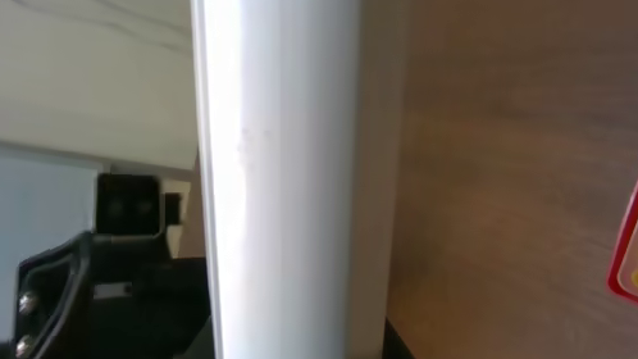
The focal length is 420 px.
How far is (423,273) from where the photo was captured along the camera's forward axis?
1.080ft

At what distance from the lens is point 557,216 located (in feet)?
0.828

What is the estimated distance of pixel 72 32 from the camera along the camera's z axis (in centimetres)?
147.7

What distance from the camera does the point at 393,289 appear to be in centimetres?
35.3

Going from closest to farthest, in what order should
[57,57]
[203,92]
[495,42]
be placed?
[203,92]
[495,42]
[57,57]

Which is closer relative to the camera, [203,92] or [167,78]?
[203,92]

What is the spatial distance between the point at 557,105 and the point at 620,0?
62 millimetres

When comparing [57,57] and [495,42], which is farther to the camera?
[57,57]

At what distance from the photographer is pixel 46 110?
1.487 meters

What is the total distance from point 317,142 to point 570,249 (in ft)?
0.796

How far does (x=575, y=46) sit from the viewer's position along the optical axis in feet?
0.843

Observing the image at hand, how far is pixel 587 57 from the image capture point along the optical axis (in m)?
0.251

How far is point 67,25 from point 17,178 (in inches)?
23.57

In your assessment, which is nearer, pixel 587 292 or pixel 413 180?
pixel 587 292

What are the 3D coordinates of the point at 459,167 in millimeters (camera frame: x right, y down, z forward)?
(103, -9, 314)

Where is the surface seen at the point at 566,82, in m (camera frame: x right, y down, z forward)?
(0.148, -0.058, 0.258)

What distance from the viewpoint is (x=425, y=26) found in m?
0.359

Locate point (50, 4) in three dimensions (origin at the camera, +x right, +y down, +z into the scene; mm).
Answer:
(-957, -625, 1427)

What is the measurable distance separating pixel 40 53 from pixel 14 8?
16.0cm

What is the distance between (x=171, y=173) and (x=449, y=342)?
163.2 cm

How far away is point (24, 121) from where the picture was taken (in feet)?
4.793

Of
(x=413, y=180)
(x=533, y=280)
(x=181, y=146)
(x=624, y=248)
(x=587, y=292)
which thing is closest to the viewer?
(x=624, y=248)
